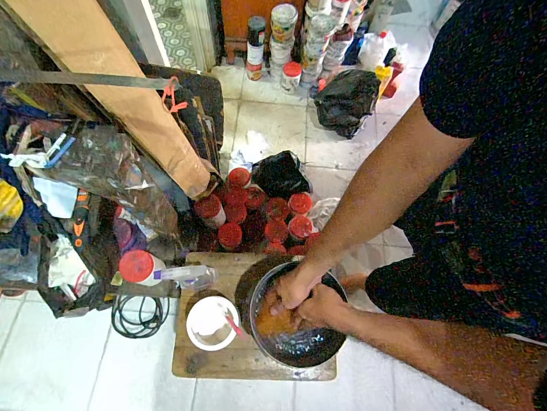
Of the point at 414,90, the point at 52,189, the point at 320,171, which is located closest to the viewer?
the point at 52,189

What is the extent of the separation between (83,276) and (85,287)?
3.0 centimetres

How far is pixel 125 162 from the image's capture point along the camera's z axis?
57.1cm

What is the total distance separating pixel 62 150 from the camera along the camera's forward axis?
1.709ft

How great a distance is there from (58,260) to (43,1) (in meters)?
0.570

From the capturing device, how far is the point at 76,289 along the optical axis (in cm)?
68.3

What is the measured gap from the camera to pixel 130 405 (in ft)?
3.423

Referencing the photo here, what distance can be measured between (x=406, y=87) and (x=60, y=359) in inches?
86.69

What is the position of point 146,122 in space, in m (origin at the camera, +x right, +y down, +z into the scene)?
(-0.377, -0.244, 0.794)

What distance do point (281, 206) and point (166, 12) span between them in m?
1.853

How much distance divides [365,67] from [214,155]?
101.0cm

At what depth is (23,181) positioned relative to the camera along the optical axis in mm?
534

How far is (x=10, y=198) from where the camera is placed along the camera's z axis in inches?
22.41

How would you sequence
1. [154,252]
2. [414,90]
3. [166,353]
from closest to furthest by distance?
[154,252]
[166,353]
[414,90]

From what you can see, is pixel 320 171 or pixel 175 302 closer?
pixel 175 302

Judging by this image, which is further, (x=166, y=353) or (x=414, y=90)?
(x=414, y=90)

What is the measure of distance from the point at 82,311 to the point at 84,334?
662mm

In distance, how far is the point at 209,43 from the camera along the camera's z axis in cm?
166.7

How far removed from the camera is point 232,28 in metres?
1.518

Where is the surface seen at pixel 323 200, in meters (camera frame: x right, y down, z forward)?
(0.251, -0.025, 1.368)

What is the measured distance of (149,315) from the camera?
114.7 cm

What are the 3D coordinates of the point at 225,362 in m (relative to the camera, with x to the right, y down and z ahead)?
(-0.113, 0.369, 0.623)
